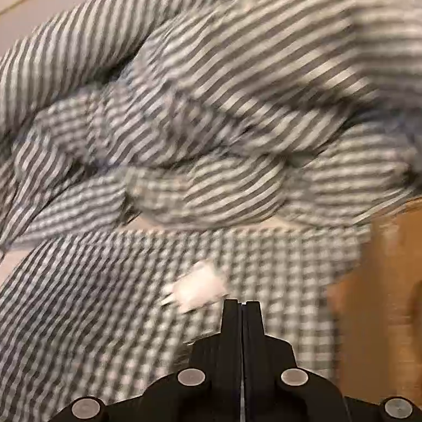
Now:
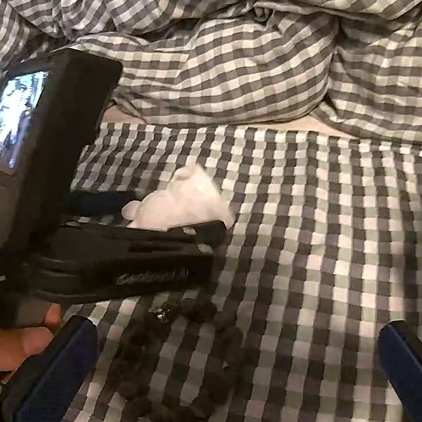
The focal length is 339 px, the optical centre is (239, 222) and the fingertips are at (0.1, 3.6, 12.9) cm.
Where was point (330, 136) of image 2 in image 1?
[287, 230]
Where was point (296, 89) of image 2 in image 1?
[262, 201]
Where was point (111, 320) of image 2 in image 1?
[157, 364]
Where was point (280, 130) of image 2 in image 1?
[255, 229]
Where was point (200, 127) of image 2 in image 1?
[204, 231]
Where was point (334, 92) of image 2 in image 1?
[288, 199]
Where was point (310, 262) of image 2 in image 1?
[275, 308]
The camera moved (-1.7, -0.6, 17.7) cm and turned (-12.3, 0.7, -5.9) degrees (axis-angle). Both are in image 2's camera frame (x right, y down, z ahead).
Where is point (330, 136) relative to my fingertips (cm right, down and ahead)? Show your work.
Same point in image 1: (287, 230)
Lens distortion: too large to triangulate
Estimated depth ≈ 28.6 cm
Right of the camera ≈ 8.1 cm
Down from the camera ≈ -7.6 cm
Offset = (right, down, depth) - fingertips = (8.1, -7.6, 28.6) - (0.1, 3.6, 12.9) = (8.0, -11.2, 15.7) cm
Between the fingers? no
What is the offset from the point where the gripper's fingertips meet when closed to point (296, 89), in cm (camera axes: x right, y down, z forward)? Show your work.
Same point in image 1: (262, 201)
Lens distortion: too large to triangulate
Estimated depth ≈ 28.7 cm
Right of the camera ≈ 5.2 cm
Down from the camera ≈ -12.0 cm
Offset = (right, down, depth) - fingertips = (5.2, -12.0, 28.7) - (0.1, 3.6, 12.9) = (5.1, -15.6, 15.8) cm
Between the fingers? no
